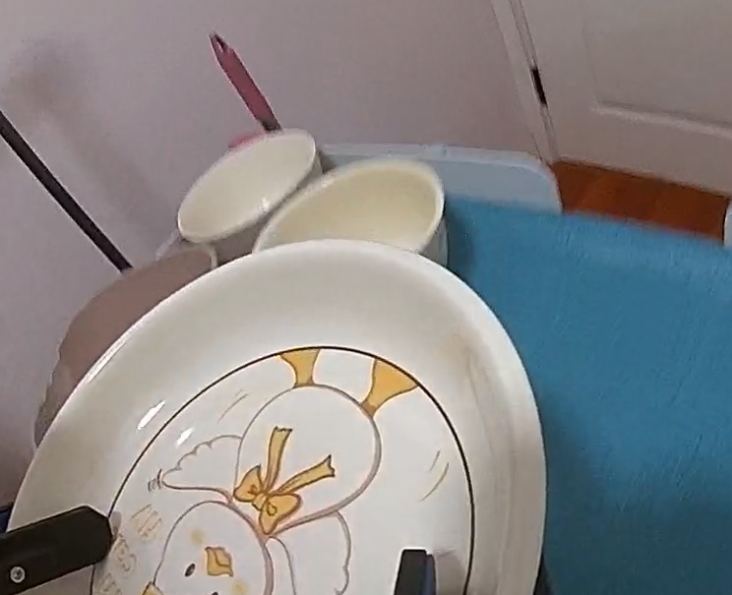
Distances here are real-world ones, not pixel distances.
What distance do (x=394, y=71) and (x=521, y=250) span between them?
99.2cm

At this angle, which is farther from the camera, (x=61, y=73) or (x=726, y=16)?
(x=726, y=16)

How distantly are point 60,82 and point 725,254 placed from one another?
82.5cm

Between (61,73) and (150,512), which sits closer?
(150,512)

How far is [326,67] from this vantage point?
109.3 centimetres

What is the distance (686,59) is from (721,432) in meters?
1.233

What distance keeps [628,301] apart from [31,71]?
2.607ft

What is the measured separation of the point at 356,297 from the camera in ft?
0.528

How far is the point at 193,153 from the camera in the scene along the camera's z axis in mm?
939

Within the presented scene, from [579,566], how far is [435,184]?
0.211 metres

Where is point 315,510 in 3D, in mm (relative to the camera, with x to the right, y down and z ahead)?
(-13, 52, 141)

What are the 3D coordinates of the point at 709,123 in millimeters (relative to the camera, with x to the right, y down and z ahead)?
(780, -451, 1226)

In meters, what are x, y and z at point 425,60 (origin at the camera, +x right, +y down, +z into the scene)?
(0.114, -0.538, 1.285)

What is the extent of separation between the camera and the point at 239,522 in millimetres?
148

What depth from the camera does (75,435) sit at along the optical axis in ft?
0.576

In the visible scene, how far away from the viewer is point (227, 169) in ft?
1.566

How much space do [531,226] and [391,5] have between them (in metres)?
0.991

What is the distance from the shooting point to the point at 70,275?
2.702 ft

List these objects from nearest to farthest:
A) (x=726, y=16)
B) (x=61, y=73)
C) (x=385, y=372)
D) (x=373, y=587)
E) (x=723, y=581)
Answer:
(x=373, y=587), (x=385, y=372), (x=723, y=581), (x=61, y=73), (x=726, y=16)

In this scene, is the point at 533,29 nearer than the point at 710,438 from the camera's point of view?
No

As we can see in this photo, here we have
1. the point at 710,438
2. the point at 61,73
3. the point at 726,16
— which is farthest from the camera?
the point at 726,16

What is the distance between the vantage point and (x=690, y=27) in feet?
3.540

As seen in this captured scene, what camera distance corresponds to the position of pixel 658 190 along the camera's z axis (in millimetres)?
1431
